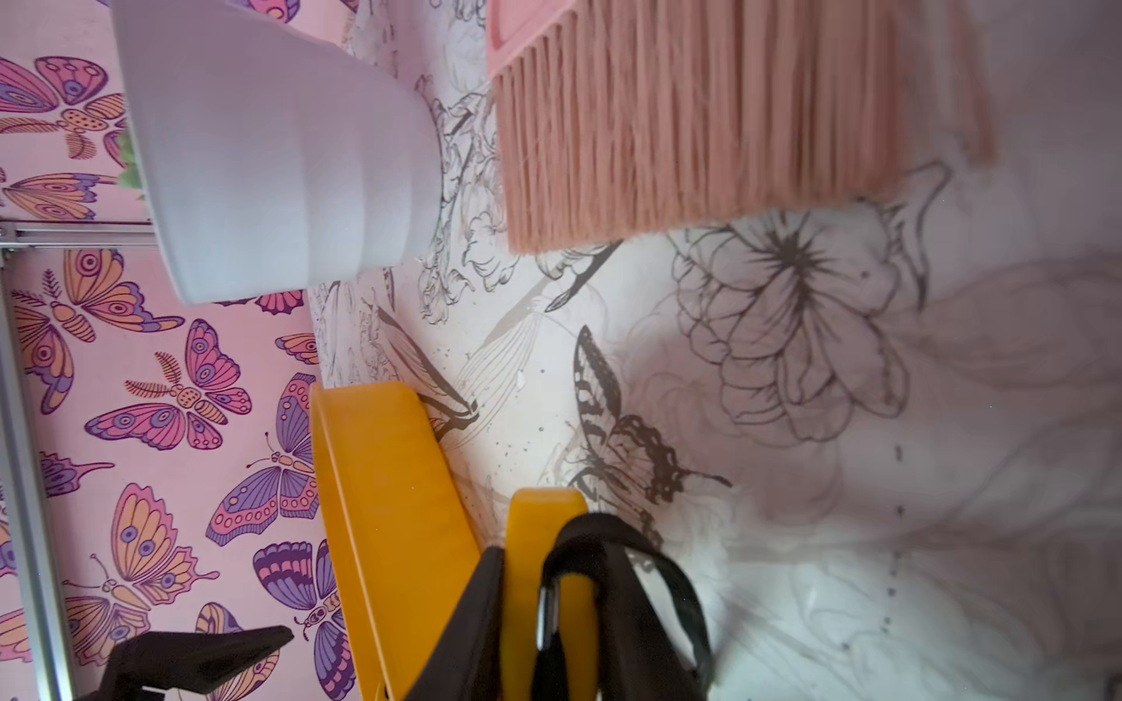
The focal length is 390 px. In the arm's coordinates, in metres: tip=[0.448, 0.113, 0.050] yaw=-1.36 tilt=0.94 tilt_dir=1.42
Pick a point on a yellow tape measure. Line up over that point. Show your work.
Yellow tape measure: pixel (546, 527)
Spot straight below the gripper: (664, 504)
Offset right in the image ≈ 0.004 m
Offset up in the image ≈ 0.014 m, ignoring height (the point only appears below the landing spot because of the viewpoint)
Image right, in the arm's axes = (cos(yaw), sin(yaw)) = (cos(-1.36), sin(-1.36)) = (0.209, -0.978)
Image up, in the arm's axes = (-sin(yaw), cos(yaw)) = (0.978, 0.209)
Move = offset right × image right + offset up × image up = 0.004 × (0.209, -0.978) + 0.014 × (0.978, 0.209) = (0.015, -0.001) m
Target = tip + move = (0.448, 0.113) + (0.015, -0.001) = (0.463, 0.112) m
Distance to move = √(0.015² + (-0.001)²) = 0.015 m
Lined up to begin with (within 0.02 m)? 0.015 < 0.02, so yes
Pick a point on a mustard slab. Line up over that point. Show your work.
Mustard slab: pixel (389, 516)
Spot straight below the gripper: (664, 504)
Offset right in the image ≈ -0.145 m
Offset up in the image ≈ -0.059 m
Image right, in the arm's axes = (cos(yaw), sin(yaw)) = (cos(-1.36), sin(-1.36)) = (0.209, -0.978)
Image up, in the arm's axes = (-sin(yaw), cos(yaw)) = (0.978, 0.209)
Move = offset right × image right + offset up × image up = -0.145 × (0.209, -0.978) + (-0.059) × (0.978, 0.209) = (-0.088, 0.129) m
Target = tip + move = (0.448, 0.113) + (-0.088, 0.129) = (0.360, 0.242) m
Distance to move = √((-0.088)² + 0.129²) = 0.156 m
Lined up to begin with (within 0.02 m)? 0.156 ≥ 0.02, so no
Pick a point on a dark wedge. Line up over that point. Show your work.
Dark wedge: pixel (200, 650)
Spot straight below the gripper: (664, 504)
Offset right in the image ≈ -0.209 m
Offset up in the image ≈ -0.136 m
Image right, in the arm's axes = (cos(yaw), sin(yaw)) = (cos(-1.36), sin(-1.36)) = (0.209, -0.978)
Image up, in the arm's axes = (-sin(yaw), cos(yaw)) = (0.978, 0.209)
Move = offset right × image right + offset up × image up = -0.209 × (0.209, -0.978) + (-0.136) × (0.978, 0.209) = (-0.177, 0.176) m
Target = tip + move = (0.448, 0.113) + (-0.177, 0.176) = (0.271, 0.289) m
Distance to move = √((-0.177)² + 0.176²) = 0.250 m
Lined up to begin with (within 0.02 m)? 0.250 ≥ 0.02, so no
